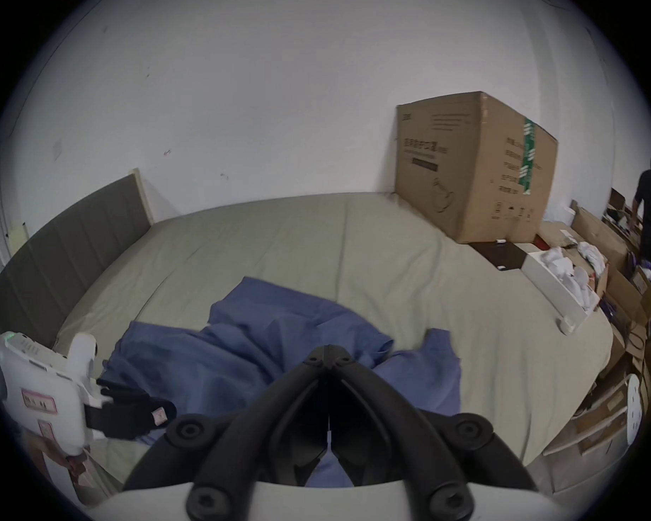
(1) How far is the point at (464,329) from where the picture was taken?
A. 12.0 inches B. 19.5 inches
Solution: A. 12.0 inches
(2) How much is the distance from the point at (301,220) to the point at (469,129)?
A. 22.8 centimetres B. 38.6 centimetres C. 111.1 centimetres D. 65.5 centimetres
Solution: D. 65.5 centimetres
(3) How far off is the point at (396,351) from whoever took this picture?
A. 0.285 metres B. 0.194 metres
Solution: A. 0.285 metres
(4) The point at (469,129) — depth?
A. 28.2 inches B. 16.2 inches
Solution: B. 16.2 inches
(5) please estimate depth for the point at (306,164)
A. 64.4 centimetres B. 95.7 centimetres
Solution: B. 95.7 centimetres
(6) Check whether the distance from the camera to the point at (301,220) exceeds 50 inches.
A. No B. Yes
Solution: A. No
